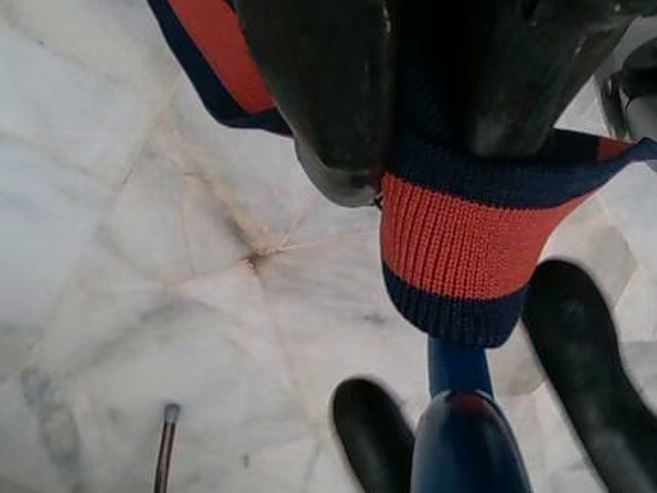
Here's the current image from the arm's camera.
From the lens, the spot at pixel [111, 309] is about one hundred one centimetres away.
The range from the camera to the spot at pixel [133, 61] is eighty-one centimetres.
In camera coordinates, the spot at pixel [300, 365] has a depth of one hundred five centimetres.
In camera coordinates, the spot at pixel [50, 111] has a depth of eighty-five centimetres.
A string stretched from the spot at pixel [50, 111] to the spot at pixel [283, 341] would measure forty-nine centimetres.
